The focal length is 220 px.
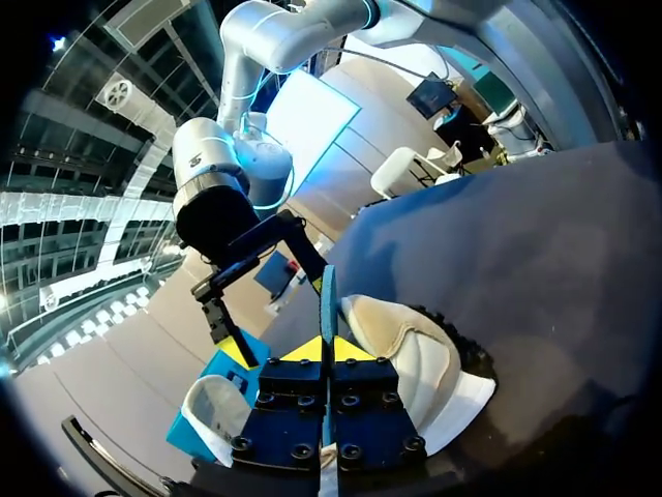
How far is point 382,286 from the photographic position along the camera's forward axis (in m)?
0.363

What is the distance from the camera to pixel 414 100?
184.8 cm

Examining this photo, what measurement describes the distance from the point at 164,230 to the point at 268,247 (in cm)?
727.2

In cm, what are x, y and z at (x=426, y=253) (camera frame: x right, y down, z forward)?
(14.9, -0.1, 31.1)

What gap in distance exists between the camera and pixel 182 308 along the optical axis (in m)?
2.103

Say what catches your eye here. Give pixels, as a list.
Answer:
- thin blade [328, 304]

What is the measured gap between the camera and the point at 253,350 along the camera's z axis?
59.5cm

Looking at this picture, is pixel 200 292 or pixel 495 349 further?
pixel 200 292

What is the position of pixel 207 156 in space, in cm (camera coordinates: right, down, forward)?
(-14.6, -11.6, 21.5)

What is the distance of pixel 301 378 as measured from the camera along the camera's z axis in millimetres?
66

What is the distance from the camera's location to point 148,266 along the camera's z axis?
528.5 cm

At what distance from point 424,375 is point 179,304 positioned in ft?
9.053

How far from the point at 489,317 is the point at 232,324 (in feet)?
0.769

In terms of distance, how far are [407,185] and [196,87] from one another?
481.0 cm

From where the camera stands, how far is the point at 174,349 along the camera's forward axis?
5.746 feet

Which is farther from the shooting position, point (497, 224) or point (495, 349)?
point (497, 224)

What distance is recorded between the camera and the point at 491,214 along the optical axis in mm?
221
